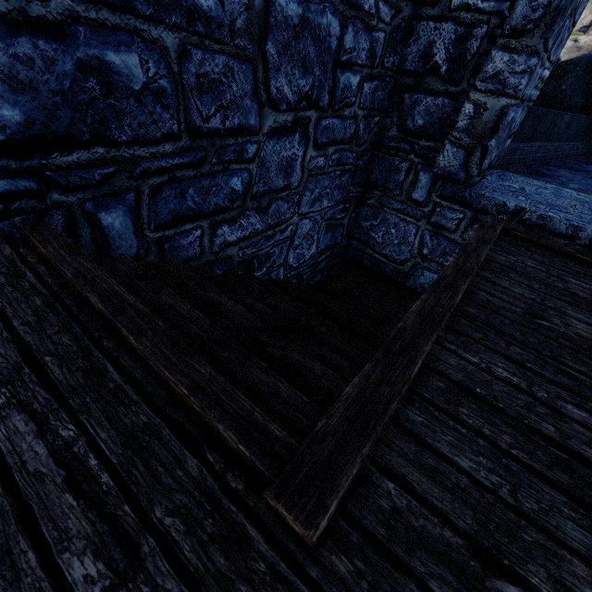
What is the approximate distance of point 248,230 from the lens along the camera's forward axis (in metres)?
3.33

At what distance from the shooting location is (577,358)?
158 centimetres

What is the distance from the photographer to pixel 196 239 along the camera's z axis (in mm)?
2805

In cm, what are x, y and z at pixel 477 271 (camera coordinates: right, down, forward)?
(134, -18, 218)

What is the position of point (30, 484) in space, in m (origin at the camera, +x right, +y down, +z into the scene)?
(-0.72, 0.51, 0.81)

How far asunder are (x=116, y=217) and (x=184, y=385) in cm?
165

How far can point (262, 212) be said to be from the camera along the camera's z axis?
3363mm

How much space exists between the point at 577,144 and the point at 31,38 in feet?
35.0

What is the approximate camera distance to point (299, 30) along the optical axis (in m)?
2.56

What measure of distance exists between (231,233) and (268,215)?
572 mm

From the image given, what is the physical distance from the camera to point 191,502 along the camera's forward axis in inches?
32.9

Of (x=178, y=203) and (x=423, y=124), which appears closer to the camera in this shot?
(x=178, y=203)

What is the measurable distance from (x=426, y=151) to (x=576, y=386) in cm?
378

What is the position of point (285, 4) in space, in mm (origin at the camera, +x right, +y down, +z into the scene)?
(-84, -2309, 2342)

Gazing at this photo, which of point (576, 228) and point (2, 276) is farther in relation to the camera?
point (576, 228)

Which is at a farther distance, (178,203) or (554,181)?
(554,181)

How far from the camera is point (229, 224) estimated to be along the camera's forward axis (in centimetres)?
305

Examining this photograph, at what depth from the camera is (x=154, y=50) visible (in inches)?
71.5

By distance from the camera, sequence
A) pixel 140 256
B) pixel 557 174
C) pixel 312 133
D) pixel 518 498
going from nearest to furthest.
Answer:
pixel 518 498 < pixel 140 256 < pixel 312 133 < pixel 557 174

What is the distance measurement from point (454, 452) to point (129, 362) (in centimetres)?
126

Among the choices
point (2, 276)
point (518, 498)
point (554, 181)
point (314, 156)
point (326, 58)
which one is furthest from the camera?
point (554, 181)

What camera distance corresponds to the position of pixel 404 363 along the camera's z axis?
1.28m

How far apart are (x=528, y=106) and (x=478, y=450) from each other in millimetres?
5648
